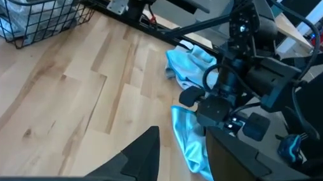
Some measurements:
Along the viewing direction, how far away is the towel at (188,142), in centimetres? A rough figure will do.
about 42 centimetres
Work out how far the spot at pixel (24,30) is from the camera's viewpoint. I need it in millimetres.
about 426 millimetres
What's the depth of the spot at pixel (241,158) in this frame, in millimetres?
about 68 millimetres
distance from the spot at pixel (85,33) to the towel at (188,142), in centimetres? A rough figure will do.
about 40 centimetres
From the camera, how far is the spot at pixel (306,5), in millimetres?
about 3182 millimetres
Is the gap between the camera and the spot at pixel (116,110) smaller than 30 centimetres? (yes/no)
no
